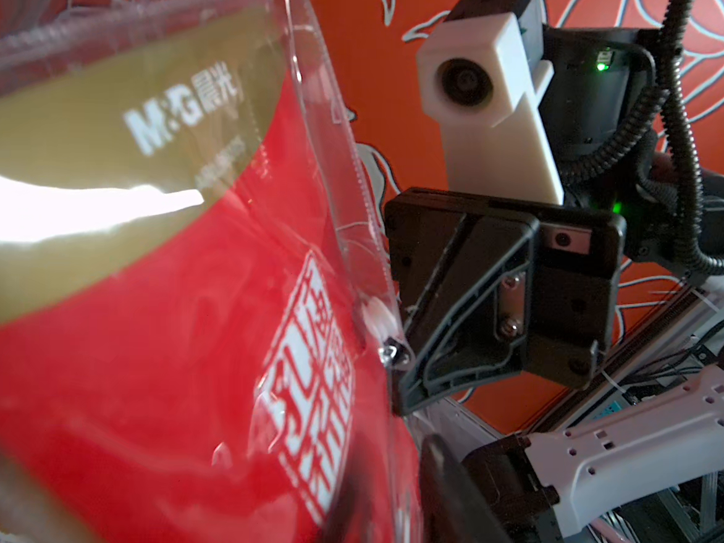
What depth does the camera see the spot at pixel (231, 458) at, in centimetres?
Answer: 7.1cm
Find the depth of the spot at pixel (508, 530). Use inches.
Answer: 15.7in
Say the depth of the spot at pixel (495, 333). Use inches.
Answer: 7.6in
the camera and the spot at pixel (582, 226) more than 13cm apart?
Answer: Yes
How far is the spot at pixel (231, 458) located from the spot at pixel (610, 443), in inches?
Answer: 17.2in
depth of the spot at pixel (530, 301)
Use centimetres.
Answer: 19.6cm
